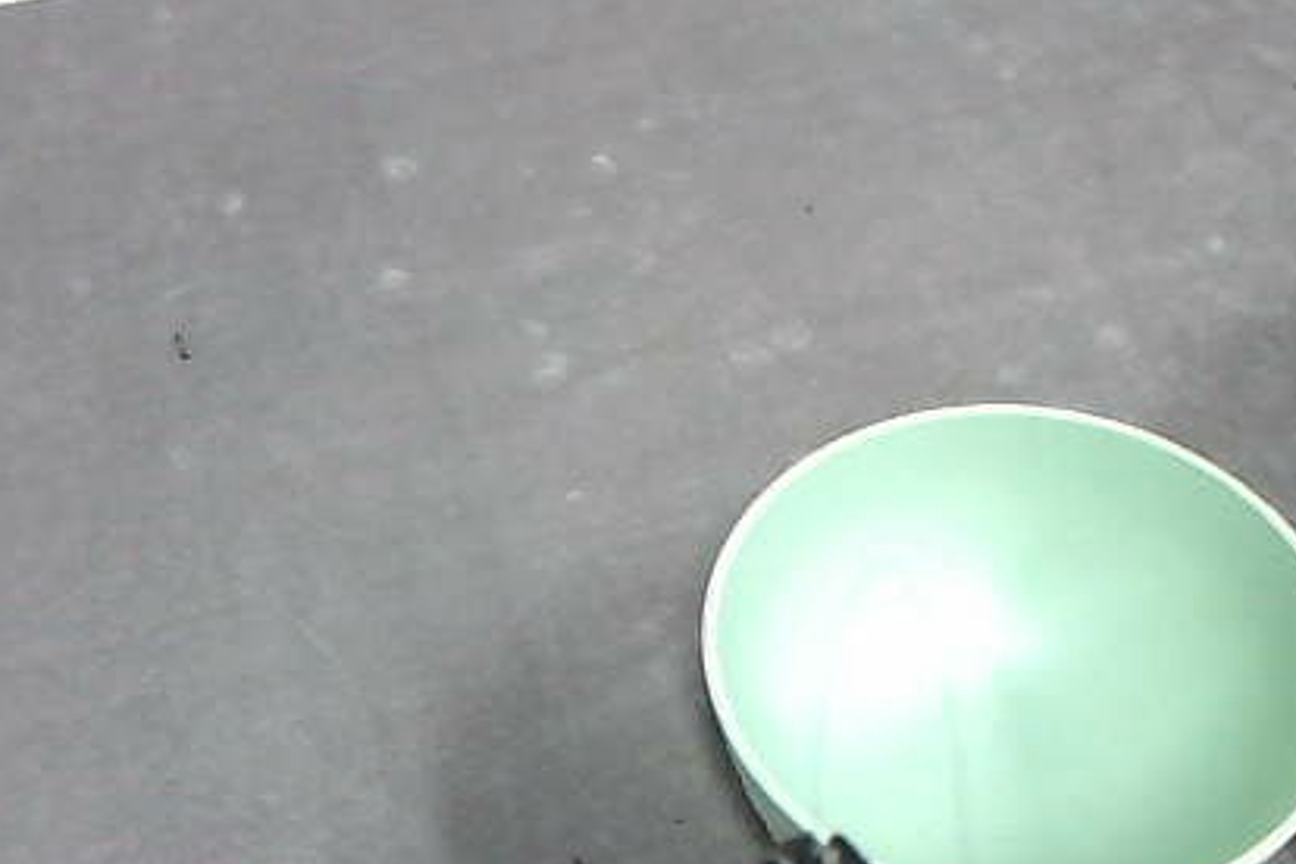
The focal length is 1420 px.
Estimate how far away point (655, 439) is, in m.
0.482
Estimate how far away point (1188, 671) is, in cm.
37.8
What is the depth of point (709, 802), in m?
0.391
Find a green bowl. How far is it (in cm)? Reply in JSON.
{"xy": [1018, 649], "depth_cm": 40.4}
